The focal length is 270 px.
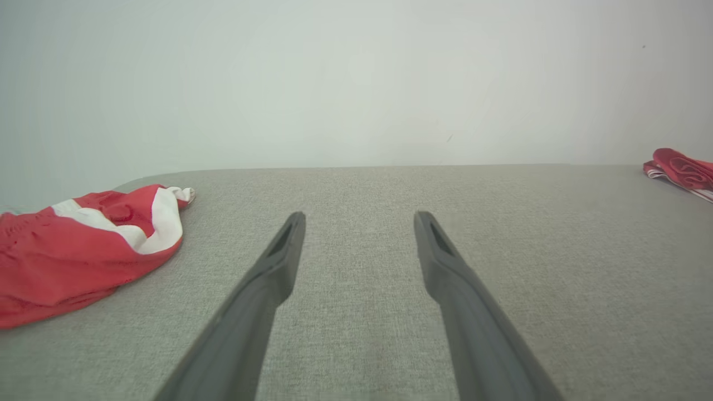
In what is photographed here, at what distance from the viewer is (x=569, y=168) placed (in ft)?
1.39

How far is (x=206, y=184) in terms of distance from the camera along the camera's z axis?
0.38 metres

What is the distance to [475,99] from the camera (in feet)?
1.79

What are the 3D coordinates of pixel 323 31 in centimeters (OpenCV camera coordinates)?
(-5.8, -32.9, 47.5)

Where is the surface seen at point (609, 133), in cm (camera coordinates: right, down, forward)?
(58.5, -18.7, 59.2)

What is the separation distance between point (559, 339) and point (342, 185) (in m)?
0.27

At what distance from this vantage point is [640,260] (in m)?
0.24

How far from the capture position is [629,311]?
0.20 m

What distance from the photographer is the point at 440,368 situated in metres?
0.17

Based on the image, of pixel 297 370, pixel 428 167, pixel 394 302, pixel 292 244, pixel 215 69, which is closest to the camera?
pixel 292 244

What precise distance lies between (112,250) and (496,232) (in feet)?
1.10

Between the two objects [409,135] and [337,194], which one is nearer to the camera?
[337,194]

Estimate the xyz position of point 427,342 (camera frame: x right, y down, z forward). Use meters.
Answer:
(0.048, 0.086, 0.180)

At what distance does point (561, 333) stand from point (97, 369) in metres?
0.32

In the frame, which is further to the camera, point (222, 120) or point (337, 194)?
point (222, 120)

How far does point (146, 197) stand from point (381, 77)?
43.8 cm

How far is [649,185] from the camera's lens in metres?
0.37

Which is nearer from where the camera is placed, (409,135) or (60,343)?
(60,343)

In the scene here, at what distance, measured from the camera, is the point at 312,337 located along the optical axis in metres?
0.18

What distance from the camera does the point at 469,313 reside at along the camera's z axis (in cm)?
6.8

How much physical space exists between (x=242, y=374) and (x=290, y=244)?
0.04 meters

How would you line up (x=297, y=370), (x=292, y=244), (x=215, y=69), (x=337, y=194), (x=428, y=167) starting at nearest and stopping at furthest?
(x=292, y=244) → (x=297, y=370) → (x=337, y=194) → (x=428, y=167) → (x=215, y=69)

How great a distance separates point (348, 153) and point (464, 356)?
55.4 centimetres
